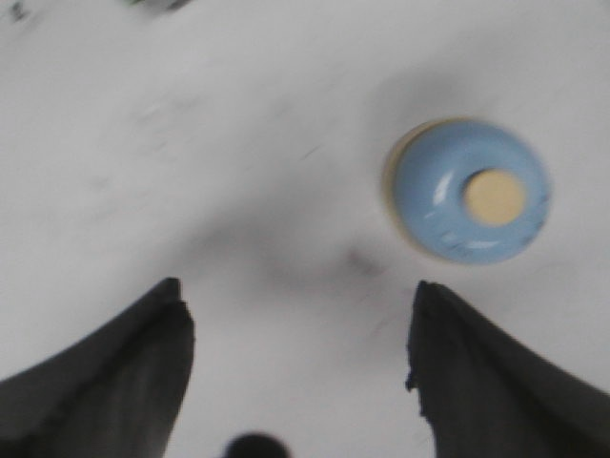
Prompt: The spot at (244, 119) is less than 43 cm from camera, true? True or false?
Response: True

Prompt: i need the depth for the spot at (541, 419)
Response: 6.8 cm

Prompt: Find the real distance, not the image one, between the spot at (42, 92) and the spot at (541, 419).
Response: 20.8 cm

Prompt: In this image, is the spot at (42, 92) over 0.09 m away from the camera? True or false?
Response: True

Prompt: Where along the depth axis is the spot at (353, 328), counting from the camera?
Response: 20.6 cm

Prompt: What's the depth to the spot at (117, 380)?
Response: 8.0 cm

